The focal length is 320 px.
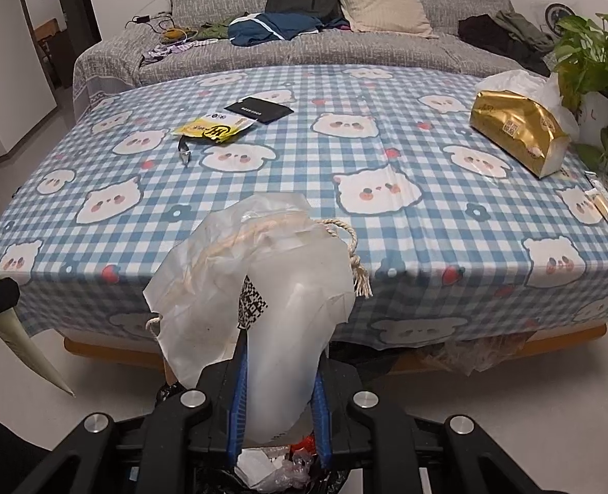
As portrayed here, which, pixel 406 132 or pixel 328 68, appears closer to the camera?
pixel 406 132

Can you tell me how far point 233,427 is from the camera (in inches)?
2.63

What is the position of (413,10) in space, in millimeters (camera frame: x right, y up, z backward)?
(553, 1152, -1159)

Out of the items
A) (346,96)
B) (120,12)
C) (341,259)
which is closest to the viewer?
(341,259)

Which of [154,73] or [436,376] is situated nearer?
[436,376]

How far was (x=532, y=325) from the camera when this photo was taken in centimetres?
36.5

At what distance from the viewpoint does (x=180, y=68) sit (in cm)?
101.6

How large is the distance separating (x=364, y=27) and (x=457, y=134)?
1101 millimetres

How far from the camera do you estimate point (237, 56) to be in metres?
1.008

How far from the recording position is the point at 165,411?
0.065 metres

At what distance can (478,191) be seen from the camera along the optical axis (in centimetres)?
34.6

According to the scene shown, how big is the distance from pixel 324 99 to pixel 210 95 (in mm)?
234

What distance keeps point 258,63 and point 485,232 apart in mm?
1041

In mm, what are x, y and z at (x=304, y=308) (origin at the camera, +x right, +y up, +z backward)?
(0, -20, -103)

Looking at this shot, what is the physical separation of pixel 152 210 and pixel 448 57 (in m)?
1.228

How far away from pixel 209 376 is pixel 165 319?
0.217 feet

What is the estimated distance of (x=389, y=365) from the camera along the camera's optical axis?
49.5 centimetres

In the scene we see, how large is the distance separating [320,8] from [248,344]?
1606mm

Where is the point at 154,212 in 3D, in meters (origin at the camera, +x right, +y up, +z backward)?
(-0.172, 0.042, -0.339)

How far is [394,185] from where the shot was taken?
1.158 ft

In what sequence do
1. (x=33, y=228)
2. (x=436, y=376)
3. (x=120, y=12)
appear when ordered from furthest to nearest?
(x=120, y=12)
(x=436, y=376)
(x=33, y=228)

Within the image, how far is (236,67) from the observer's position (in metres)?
1.029

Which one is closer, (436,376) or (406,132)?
(406,132)
